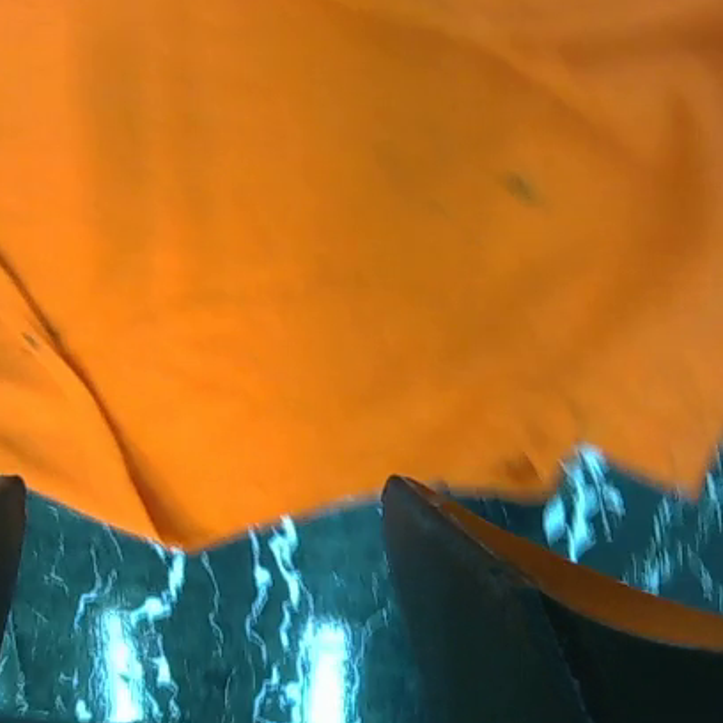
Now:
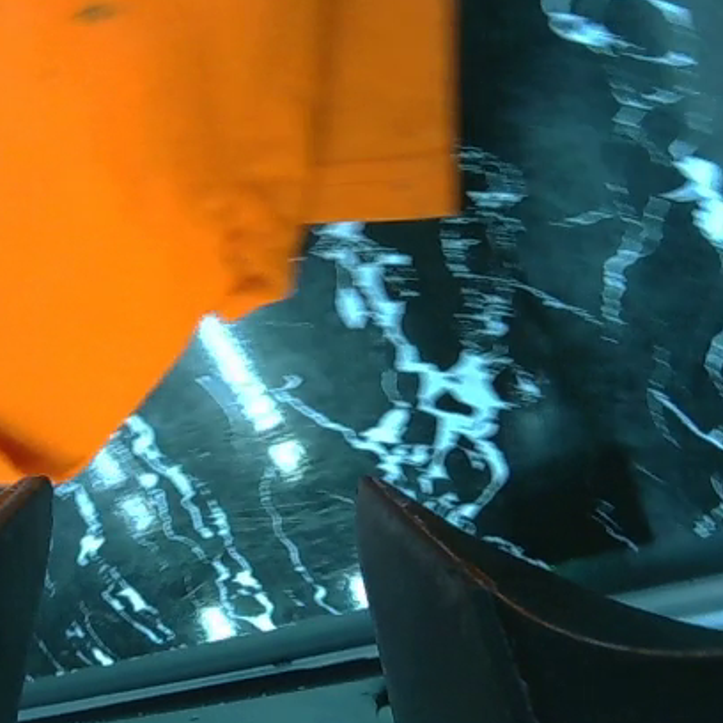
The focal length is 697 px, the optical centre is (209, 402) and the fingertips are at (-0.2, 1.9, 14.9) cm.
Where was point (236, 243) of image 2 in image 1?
[527, 439]
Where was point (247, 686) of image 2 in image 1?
out of view
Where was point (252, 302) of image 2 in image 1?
[492, 482]
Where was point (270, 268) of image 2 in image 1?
[542, 468]
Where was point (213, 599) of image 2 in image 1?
[247, 697]
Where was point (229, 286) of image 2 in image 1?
[491, 466]
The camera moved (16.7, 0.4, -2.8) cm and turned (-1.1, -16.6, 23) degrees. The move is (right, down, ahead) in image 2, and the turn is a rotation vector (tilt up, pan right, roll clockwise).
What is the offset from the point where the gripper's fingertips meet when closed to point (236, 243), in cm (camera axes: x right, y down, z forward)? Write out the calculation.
In image 1: (527, 439)
Lens distortion: small
Without the rotation = (527, 439) rotated by (1.1, 16.6, -23) degrees = (795, 233)
Shift in x = 795 - 236 = 559 px
Pixels from centre = 795 - 209 = 586 px
Depth = (focal length × move right - pixels from centre × move ahead) / shift = (697 × 16.7 - 586 × (-2.8)) / 559 = (11639.9 - (-1640.8)) / 559 = 13280.7 / 559 = 23.8 cm
Right of the camera = (x - centre x) × depth / focal length = (236 - 209) × 23.8 / 697 = 0.9 cm
Down from the camera = (y - centre y) × depth / focal length = (243 - 402) × 23.8 / 697 = -5.4 cm
Offset = (right, down, depth) - fingertips = (0.9, -5.4, 23.8) - (-0.2, 1.9, 14.9) = (1.1, -7.3, 8.9) cm
Is that point where the fingertips would close? no
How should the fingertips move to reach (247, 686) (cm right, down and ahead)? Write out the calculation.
In image 1: out of view, so can't triangulate
Estimated depth ≈ 37.9 cm
Right of the camera ≈ 2.1 cm
Down from the camera ≈ 15.6 cm
Offset = (right, down, depth) - fingertips = (2.1, 15.6, 37.9) - (-0.2, 1.9, 14.9) = (2.3, 13.7, 23.0) cm
Is that point where the fingertips would close? no
